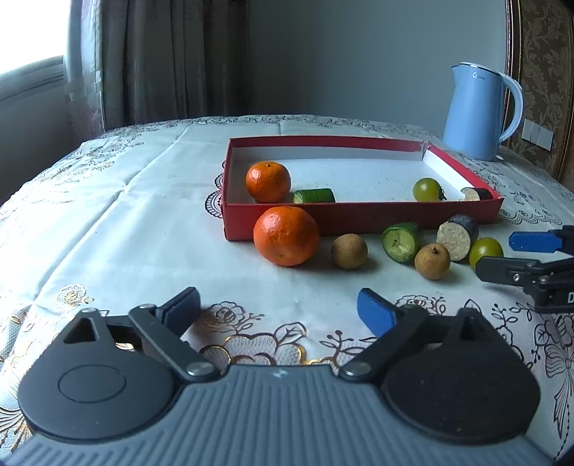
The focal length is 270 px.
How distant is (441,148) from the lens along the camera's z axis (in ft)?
1.667

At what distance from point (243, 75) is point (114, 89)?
2.531 ft

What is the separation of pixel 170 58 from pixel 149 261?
2.867 feet

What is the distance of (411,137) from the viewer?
0.559m

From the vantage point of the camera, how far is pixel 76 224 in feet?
0.745

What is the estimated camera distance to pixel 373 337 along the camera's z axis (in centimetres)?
13.8

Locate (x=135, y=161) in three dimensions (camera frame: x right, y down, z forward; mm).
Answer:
(-234, -107, 378)

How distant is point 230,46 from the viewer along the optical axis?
42.37 inches

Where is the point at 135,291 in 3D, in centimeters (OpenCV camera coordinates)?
(-10.0, 4.4, 16.2)

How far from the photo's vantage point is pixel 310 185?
301 mm

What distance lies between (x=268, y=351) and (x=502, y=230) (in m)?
0.304

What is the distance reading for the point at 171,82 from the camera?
79.2 centimetres

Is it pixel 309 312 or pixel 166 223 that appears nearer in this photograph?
pixel 309 312

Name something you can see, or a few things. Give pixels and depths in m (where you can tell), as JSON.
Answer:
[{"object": "green tomato", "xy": [486, 251]}, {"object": "light blue kettle", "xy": [481, 110], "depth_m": 0.448}, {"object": "red tray", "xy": [359, 215], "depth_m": 0.211}, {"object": "embroidered white tablecloth", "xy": [125, 215], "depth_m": 0.243}]

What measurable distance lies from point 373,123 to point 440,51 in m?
0.752

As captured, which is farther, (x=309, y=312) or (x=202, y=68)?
(x=202, y=68)

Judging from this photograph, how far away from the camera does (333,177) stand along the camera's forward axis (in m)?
0.324

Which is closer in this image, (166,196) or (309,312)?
(309,312)
